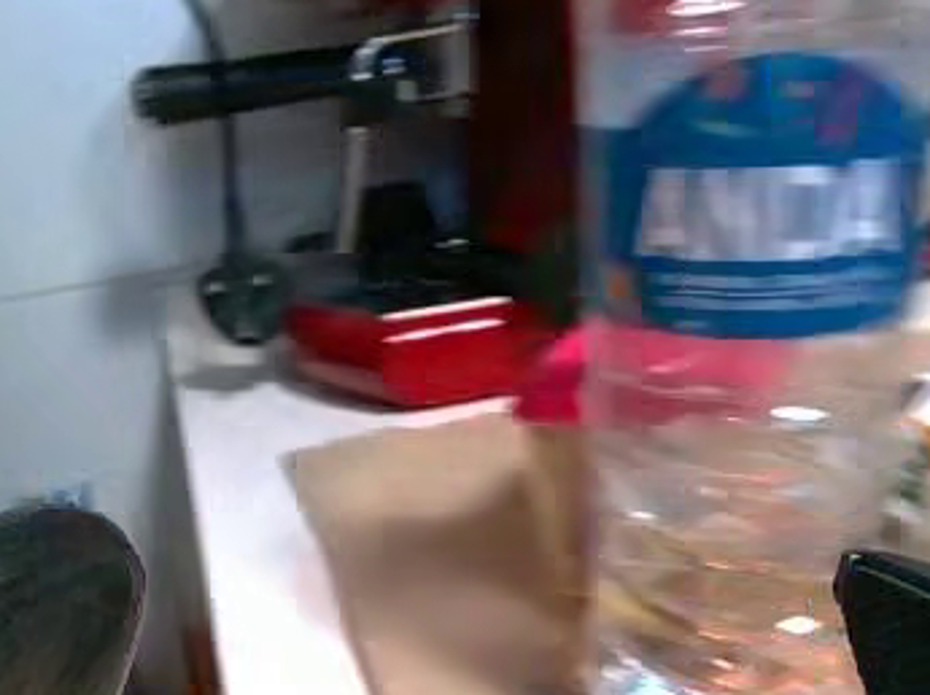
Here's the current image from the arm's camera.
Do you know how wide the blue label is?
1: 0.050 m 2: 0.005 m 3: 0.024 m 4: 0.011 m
1

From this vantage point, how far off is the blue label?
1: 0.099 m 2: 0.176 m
2

